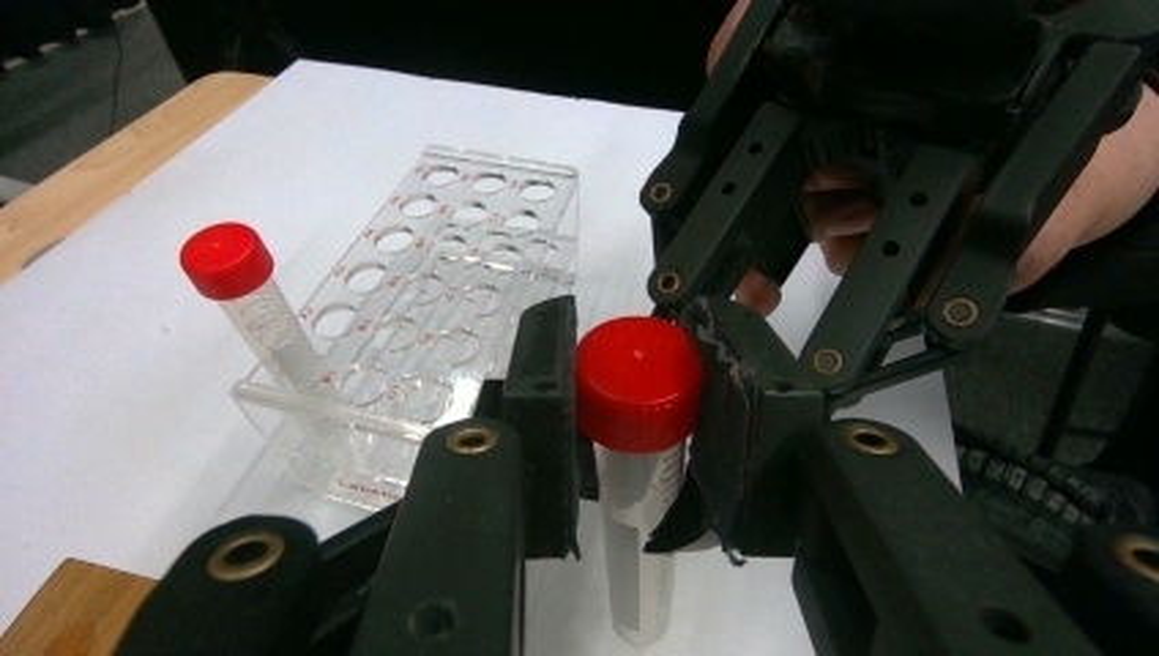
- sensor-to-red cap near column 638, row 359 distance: 8 cm.
